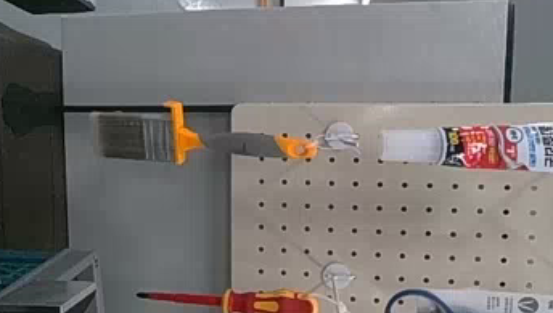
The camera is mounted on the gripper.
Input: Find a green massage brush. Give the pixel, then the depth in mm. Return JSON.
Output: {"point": null, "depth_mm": null}
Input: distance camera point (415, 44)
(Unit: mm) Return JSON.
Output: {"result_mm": 430}
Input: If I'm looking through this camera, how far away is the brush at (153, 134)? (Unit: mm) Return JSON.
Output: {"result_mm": 347}
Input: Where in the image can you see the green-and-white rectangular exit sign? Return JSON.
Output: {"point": null}
